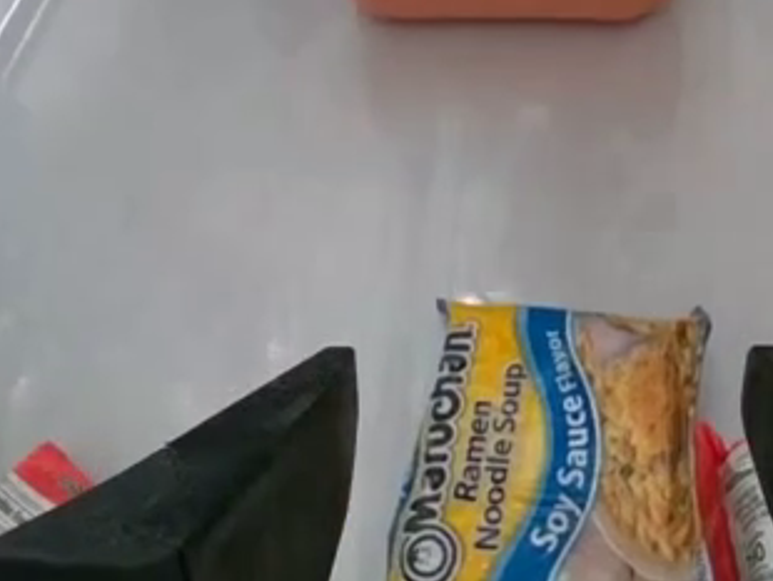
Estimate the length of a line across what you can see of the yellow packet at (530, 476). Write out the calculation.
Real size ≈ 9.6 cm
Endpoints: (413, 469), (699, 487)
Apparent size = sqrt((699 - 413)^2 + (487 - 469)^2) = 287 px
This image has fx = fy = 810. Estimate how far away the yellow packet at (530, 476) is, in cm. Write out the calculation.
Depth = focal length * real size / apparent size = 810 * 9.6 / 287 = 27.1 cm
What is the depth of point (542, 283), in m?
0.351
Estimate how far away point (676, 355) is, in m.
0.291
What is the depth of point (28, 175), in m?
0.422
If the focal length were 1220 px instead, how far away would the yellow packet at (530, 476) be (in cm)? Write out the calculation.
Depth = focal length * real size / apparent size = 1220 * 9.6 / 287 = 40.8 cm
